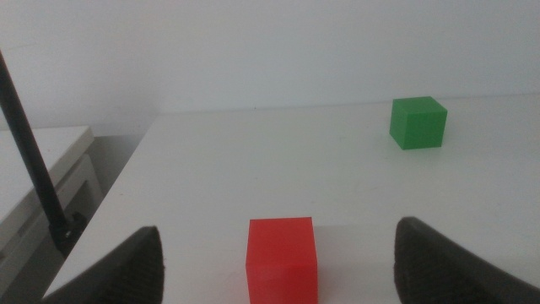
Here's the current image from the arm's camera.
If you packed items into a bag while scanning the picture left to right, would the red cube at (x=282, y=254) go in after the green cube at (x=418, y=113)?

No.

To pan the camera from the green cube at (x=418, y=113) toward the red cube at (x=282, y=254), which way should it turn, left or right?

Left.

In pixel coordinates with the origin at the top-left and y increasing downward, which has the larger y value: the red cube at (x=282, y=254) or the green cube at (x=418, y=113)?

The red cube.

